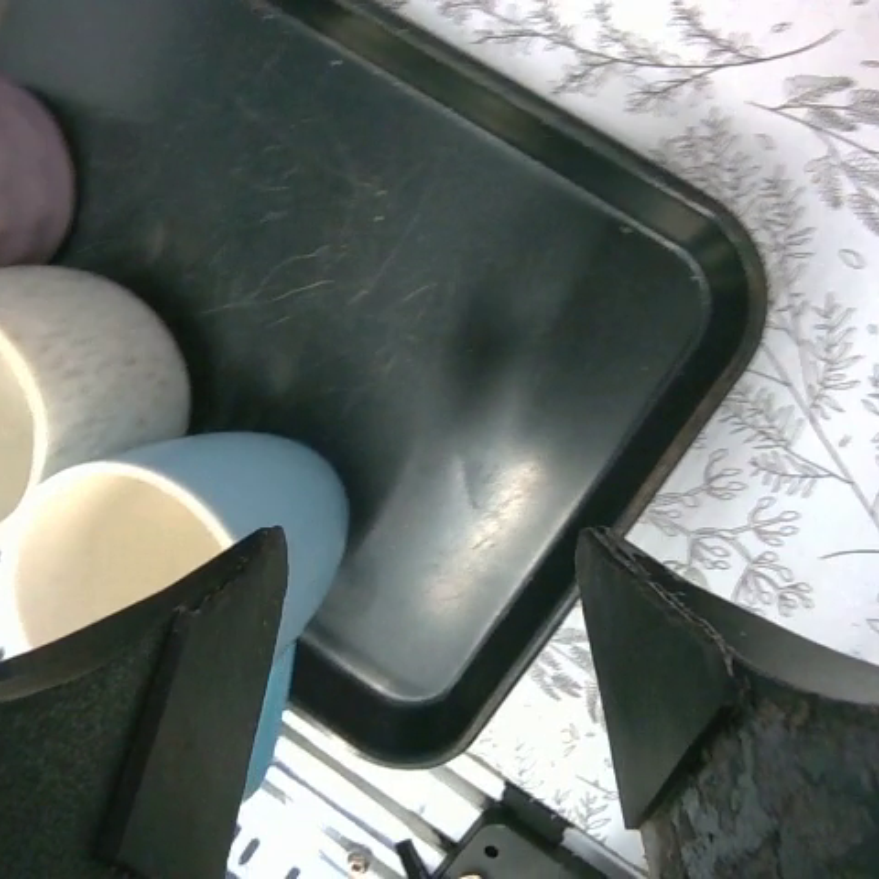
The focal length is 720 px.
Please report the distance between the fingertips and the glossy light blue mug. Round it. roughly 13 cm
